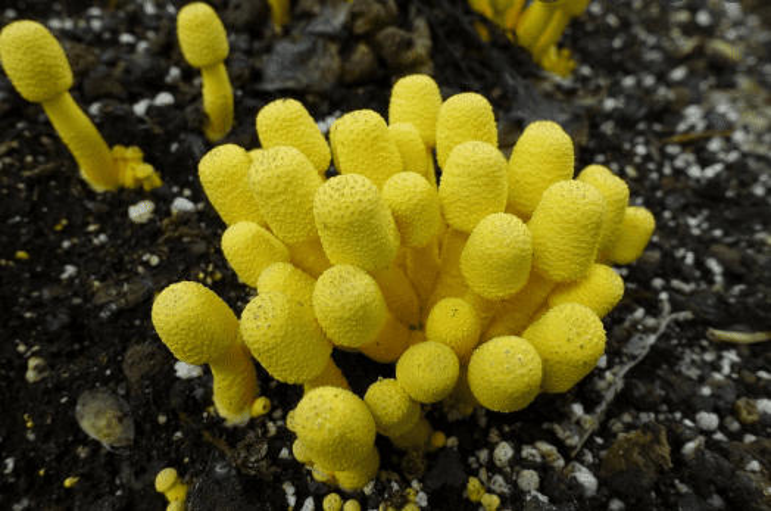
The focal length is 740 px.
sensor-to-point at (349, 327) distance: 13.3 centimeters
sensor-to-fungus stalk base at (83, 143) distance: 19.5 centimeters
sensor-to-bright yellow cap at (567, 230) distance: 13.8 centimeters
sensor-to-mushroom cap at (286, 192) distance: 13.7 centimeters
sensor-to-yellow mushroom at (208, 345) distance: 13.9 centimeters
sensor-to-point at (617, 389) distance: 17.7 centimeters
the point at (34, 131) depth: 21.3 centimeters
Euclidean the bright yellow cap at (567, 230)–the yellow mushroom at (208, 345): 7.1 centimeters
